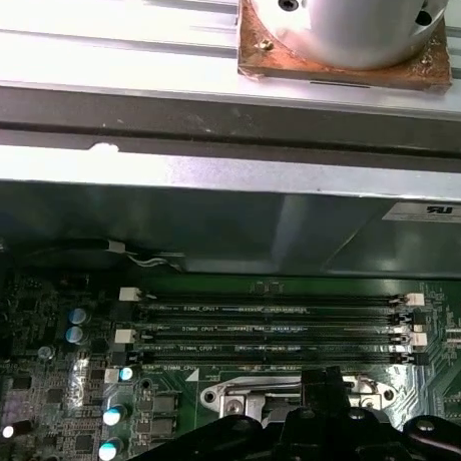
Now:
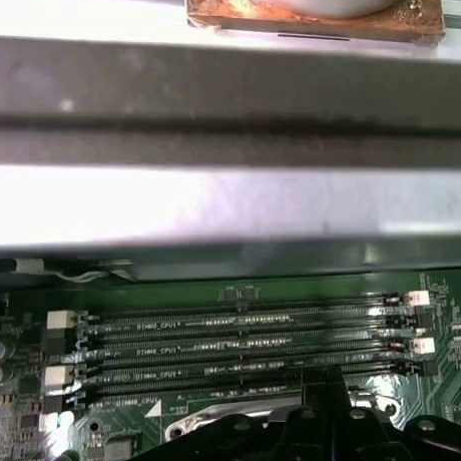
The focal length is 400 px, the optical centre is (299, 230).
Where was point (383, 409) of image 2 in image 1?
[382, 394]
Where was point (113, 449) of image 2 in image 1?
[160, 403]
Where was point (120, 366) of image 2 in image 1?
[169, 337]
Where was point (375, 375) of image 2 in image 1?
[376, 363]
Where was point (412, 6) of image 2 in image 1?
[424, 61]
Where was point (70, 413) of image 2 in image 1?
[130, 370]
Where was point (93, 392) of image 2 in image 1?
[147, 356]
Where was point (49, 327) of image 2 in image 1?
[121, 299]
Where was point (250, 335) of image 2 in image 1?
[273, 321]
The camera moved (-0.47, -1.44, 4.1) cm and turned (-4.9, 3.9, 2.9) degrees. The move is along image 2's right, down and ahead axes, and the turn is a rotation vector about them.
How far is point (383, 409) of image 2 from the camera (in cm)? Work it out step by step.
Same point in image 1: (382, 394)
Lens distortion: small
Without the rotation = (382, 394) rotated by (4.9, -3.9, -2.9) degrees = (359, 350)
Shift in y = 350 - 409 = -59 px
Pixels from centre = 350 - 230 = 120 px
Depth = (focal length × move down - pixels from centre × move ahead) / shift = (400 × (-1.44) - 120 × 4.1) / (-59) = (-576 - 492) / (-59) = -1068 / (-59) = 18.1 cm
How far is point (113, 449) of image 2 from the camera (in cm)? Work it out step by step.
Same point in image 1: (160, 403)
Lens distortion: small
Without the rotation = (160, 403) rotated by (4.9, -3.9, -2.9) degrees = (142, 375)
Shift in y = 375 - 449 = -74 px
Pixels from centre = 375 - 230 = 145 px
Depth = (focal length × move down - pixels from centre × move ahead) / shift = (400 × (-1.44) - 145 × 4.1) / (-74) = (-576 - 594.5) / (-74) = -1170.5 / (-74) = 15.8 cm
